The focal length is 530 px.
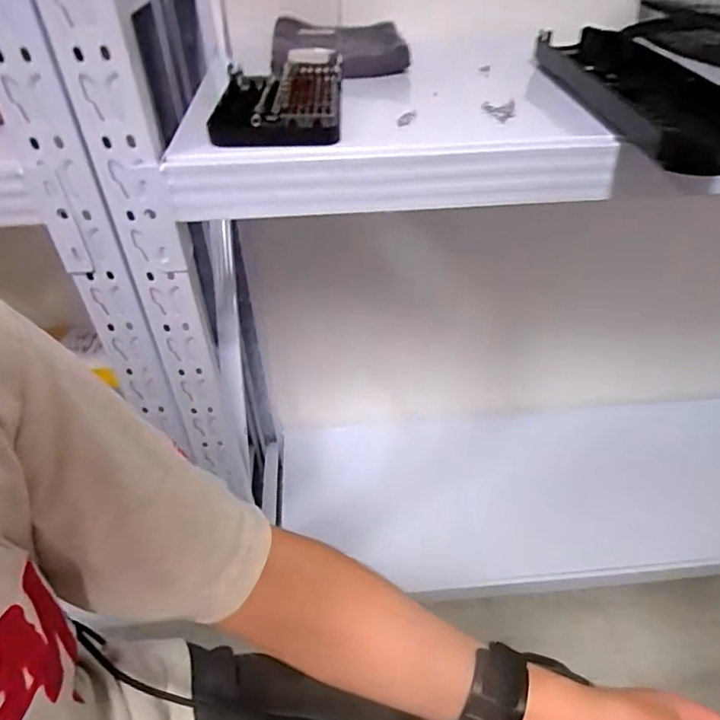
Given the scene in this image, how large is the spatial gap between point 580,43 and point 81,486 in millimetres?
711

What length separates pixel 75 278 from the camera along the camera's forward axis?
0.489 meters

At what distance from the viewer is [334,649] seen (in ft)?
1.185

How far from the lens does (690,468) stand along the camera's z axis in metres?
1.097

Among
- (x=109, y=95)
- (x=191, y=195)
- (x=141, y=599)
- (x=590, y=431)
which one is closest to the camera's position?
(x=141, y=599)

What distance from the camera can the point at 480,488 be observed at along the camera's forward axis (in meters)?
1.099

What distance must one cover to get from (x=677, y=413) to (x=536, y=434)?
0.346m

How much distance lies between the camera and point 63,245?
1.530 feet

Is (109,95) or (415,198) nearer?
(109,95)

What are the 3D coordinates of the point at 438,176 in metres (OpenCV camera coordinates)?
(0.066, -0.154, 0.448)

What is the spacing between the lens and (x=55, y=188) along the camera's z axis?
43.2 cm

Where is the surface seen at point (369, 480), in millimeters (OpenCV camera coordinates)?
(20, 259, 1145)

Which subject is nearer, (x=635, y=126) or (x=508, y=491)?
(x=635, y=126)

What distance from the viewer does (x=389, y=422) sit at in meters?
1.202

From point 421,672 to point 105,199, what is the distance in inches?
16.97

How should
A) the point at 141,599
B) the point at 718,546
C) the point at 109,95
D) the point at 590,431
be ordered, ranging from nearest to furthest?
the point at 141,599 → the point at 109,95 → the point at 718,546 → the point at 590,431

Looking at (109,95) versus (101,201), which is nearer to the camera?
(109,95)

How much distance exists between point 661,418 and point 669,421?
0.051 ft

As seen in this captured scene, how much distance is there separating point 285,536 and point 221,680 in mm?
158

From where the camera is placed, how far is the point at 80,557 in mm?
307

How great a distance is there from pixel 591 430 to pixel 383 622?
935 millimetres

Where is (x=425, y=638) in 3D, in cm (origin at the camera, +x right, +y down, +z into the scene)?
(4.4, 18.8, 36.0)

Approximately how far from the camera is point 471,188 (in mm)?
458
